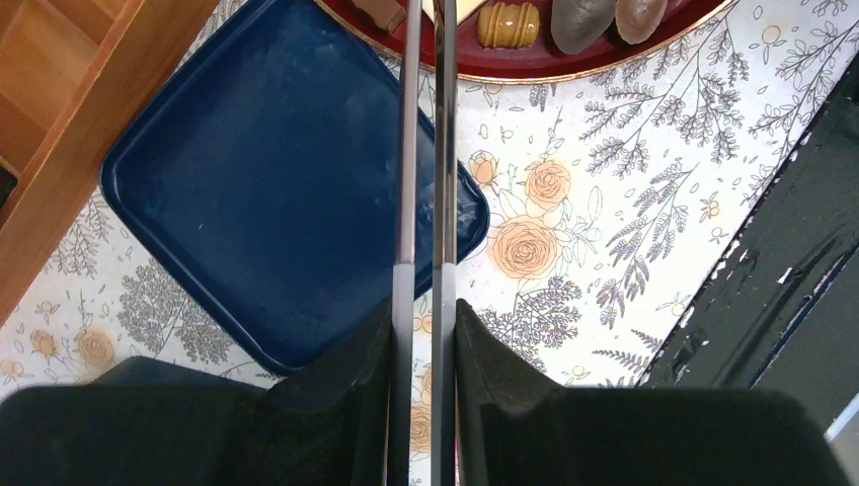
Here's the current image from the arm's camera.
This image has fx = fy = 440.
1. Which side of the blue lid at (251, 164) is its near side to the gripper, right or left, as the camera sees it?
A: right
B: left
A
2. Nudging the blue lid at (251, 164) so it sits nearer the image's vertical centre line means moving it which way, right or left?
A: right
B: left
A
